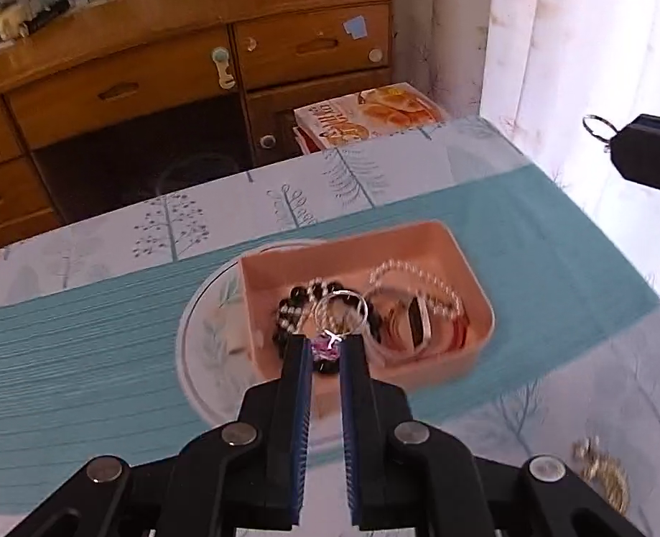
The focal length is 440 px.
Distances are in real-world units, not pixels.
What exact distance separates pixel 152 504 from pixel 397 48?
1.05m

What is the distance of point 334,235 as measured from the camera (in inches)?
17.21

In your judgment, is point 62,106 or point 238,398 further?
point 62,106

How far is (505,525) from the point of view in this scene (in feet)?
0.22

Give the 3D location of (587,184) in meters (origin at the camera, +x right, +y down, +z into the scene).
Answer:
(0.346, -0.106, 0.515)

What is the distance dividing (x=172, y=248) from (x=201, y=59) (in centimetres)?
52.4

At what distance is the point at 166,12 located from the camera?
790 mm

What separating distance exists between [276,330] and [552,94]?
0.47 metres

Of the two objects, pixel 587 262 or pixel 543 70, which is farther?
pixel 543 70

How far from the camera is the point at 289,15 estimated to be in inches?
30.05

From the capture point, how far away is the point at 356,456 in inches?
3.08

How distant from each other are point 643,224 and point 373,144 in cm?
35.2

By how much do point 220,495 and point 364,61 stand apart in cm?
96.2

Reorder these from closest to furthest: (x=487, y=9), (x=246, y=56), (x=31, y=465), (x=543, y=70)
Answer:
(x=31, y=465) → (x=543, y=70) → (x=487, y=9) → (x=246, y=56)

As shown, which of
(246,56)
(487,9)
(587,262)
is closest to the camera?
(587,262)

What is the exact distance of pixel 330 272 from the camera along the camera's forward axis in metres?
0.39

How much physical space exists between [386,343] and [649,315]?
10.32 inches

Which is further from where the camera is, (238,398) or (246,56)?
(246,56)

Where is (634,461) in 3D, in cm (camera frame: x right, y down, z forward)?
(23.8, 15.9, 26.3)

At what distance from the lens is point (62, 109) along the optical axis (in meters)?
0.74

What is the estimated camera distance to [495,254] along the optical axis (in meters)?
0.41

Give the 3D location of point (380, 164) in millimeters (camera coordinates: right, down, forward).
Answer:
(59, -120, 503)

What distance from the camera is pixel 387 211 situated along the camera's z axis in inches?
17.84
